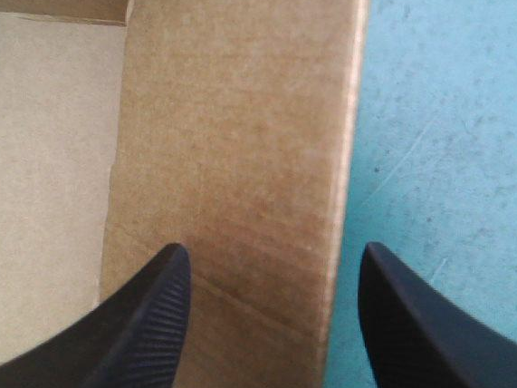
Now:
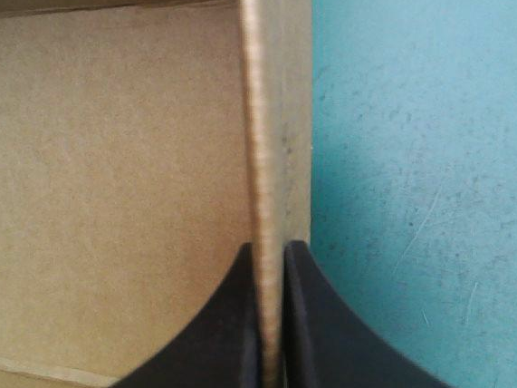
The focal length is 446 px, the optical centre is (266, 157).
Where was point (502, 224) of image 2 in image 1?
[500, 187]
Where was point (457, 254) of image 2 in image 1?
[431, 219]
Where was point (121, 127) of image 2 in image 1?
out of view
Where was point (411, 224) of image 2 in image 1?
[377, 170]
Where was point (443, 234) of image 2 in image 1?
[417, 190]
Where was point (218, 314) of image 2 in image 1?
on the gripper
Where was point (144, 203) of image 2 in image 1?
out of view
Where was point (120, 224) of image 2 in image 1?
out of view
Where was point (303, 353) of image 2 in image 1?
on the gripper
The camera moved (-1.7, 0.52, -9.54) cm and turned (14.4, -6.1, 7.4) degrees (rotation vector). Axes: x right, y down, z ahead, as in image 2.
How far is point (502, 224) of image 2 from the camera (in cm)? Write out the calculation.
Match in image 1: (500, 187)
Lens distortion: small
Corrected for the turn = (500, 187) rotated by (-14.4, 6.1, -7.4) degrees = (586, 272)
Parallax in x = 586 − 502 = 84 px
Pixels from centre = 586 − 266 = 320 px
Depth = (focal length × move right − pixels from centre × move ahead) ÷ parallax = (446 × (-1.7) − 320 × (-9.54)) ÷ 84 = (-758.2 − (-3052.8)) ÷ 84 = 2294.6 ÷ 84 = 27.3 cm
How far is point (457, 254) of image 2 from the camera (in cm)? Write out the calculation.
Match in image 1: (431, 219)
Lens distortion: small
Corrected for the turn = (431, 219) rotated by (-14.4, 6.1, -7.4) degrees = (516, 318)
Parallax in y = 318 − 254 = 64 px
Pixels from centre = 318 − 157 = 161 px
Depth = (focal length × move down − pixels from centre × move ahead) ÷ parallax = (446 × 0.52 − 161 × (-9.54)) ÷ 64 = (231.92 − (-1535.94)) ÷ 64 = 1767.86 ÷ 64 = 27.6 cm
